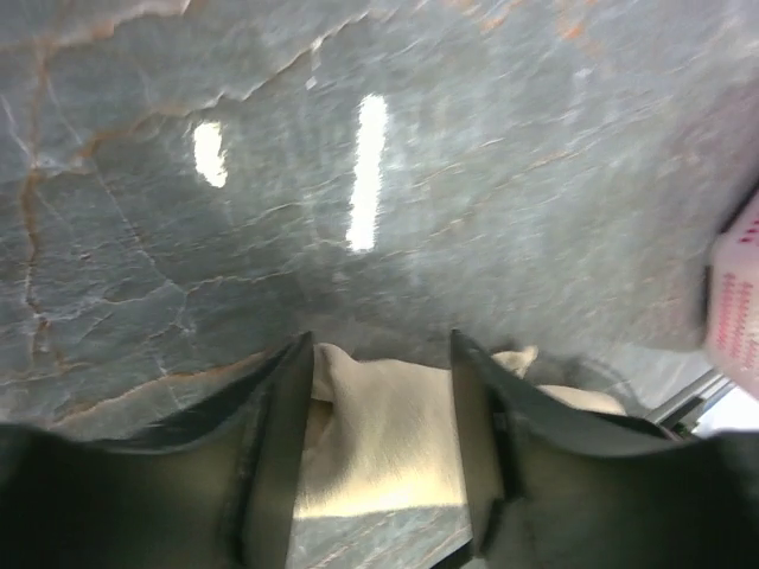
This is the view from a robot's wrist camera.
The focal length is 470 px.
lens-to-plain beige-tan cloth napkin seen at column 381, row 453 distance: 15.2 cm
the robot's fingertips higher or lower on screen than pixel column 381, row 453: higher
